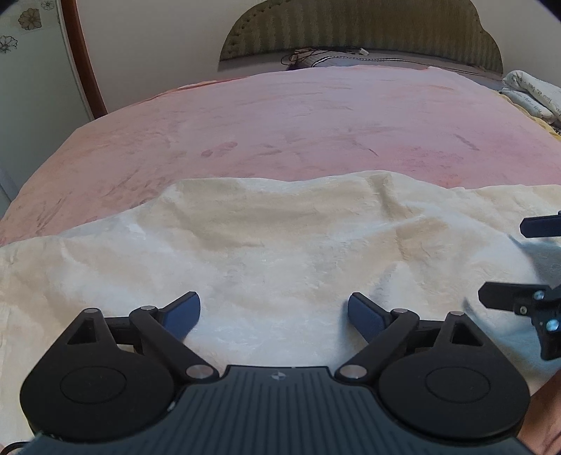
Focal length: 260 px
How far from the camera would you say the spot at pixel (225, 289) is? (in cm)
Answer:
16.6 cm
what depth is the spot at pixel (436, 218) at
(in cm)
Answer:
17.2 cm
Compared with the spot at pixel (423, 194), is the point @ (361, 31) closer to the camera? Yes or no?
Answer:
no
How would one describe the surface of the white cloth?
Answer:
Soft, with rumpled folds
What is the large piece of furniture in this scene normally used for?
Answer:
Sleeping or resting
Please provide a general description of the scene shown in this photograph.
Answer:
The photograph shows a bed with a pink covering, across which a rumpled white cloth is spread. A greyish-brown headboard stands at the far end. Dark gripper parts are visible along the bottom edge, and further dark parts appear at the right.
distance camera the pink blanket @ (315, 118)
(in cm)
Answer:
35.0 cm
